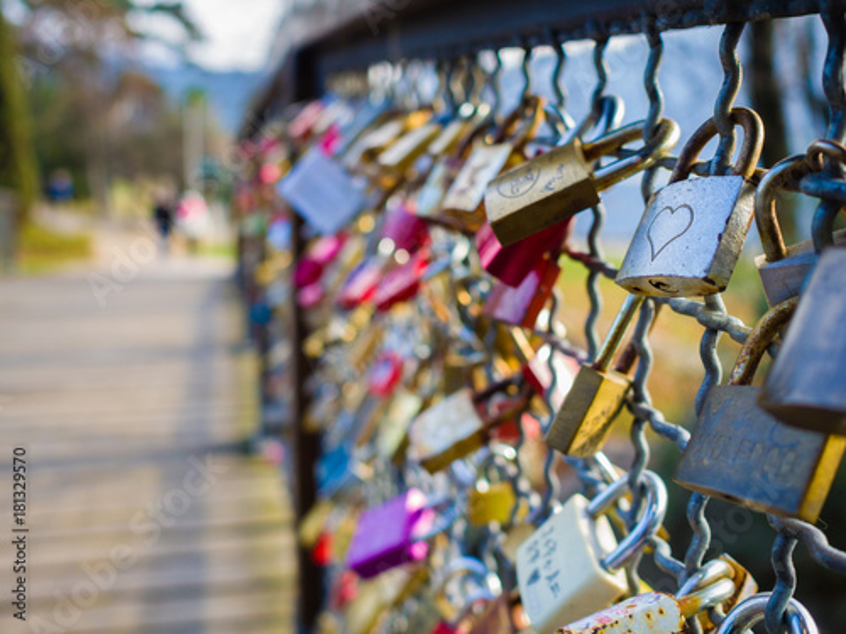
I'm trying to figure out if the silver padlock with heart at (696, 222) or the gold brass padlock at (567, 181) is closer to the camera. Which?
silver padlock with heart

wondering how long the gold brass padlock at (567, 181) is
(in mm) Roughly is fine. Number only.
69

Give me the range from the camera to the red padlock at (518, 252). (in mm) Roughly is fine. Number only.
455

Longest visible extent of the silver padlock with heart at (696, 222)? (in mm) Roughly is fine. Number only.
57

